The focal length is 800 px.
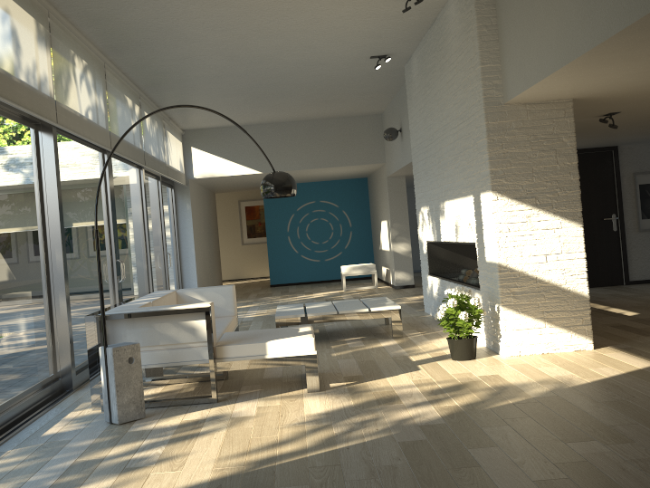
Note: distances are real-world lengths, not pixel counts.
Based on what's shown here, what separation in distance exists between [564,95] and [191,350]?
3337 millimetres

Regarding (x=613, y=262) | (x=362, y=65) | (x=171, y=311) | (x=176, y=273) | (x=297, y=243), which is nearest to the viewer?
(x=171, y=311)

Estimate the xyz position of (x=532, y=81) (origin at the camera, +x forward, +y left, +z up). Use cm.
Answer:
(550, -141, 111)

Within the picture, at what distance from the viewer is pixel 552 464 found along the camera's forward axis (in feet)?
11.5

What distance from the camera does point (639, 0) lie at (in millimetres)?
3808

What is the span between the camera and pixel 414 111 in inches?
374

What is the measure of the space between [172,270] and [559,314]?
26.6ft

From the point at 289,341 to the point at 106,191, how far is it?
3416 mm

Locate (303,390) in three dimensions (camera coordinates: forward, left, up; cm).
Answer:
(555, 15, -101)

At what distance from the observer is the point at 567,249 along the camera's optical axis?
20.6 ft

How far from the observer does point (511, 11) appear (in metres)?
5.84

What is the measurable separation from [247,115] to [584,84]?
25.6 ft

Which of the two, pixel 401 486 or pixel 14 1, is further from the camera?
pixel 14 1

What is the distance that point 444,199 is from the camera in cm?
814

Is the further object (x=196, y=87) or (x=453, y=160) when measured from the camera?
(x=196, y=87)

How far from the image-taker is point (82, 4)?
630cm

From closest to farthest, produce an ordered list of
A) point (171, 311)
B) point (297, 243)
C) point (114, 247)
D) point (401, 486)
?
point (401, 486)
point (171, 311)
point (114, 247)
point (297, 243)

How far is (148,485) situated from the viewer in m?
3.61

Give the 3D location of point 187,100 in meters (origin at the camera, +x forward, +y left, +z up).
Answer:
(10.94, 1.89, 1.98)

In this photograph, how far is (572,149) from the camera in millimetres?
6287

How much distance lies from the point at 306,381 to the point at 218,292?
1.88m

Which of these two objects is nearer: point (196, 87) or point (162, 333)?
point (162, 333)

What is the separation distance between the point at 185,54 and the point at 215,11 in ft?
5.12
